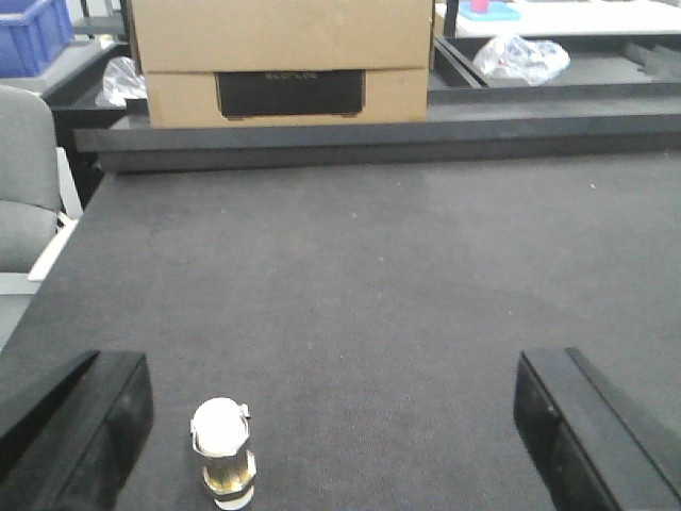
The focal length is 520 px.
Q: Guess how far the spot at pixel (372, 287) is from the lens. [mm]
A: 632 millimeters
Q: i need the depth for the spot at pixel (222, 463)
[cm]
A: 37.1 centimeters
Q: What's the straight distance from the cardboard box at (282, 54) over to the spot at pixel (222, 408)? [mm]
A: 594 millimeters
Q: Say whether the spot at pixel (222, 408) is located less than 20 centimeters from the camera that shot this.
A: No
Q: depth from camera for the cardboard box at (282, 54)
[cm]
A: 81.7 centimeters
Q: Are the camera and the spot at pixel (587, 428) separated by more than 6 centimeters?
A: Yes
